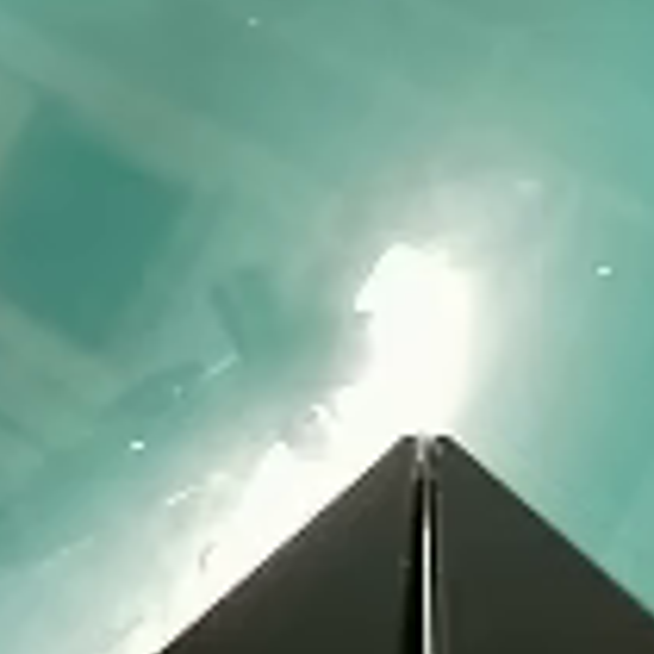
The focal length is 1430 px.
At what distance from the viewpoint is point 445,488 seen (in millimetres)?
177

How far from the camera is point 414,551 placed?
0.550 ft

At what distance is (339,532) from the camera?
0.537 feet

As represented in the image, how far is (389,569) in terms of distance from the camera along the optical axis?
0.510 ft
